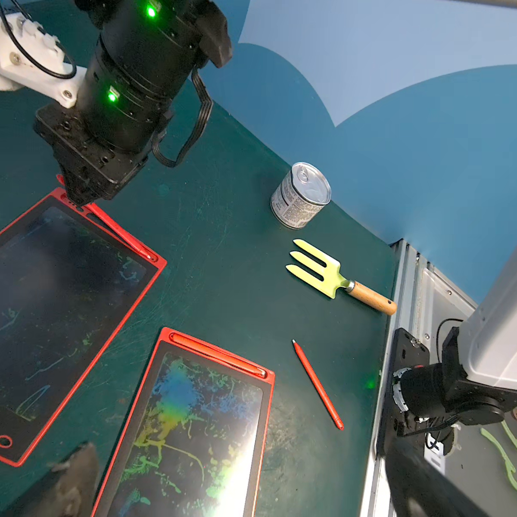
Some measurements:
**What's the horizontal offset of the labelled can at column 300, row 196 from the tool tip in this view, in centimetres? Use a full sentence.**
Measured left/right from the fingertips, the labelled can at column 300, row 196 sits 8 centimetres to the right.

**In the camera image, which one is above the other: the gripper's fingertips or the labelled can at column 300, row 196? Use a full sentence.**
The labelled can at column 300, row 196 appears above the gripper's fingertips in the camera image.

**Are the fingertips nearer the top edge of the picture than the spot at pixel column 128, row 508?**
Yes.

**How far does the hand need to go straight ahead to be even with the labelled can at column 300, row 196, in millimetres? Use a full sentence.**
Depth-wise, along the approach, the labelled can at column 300, row 196 lies in front of the fingers by 354 millimetres.

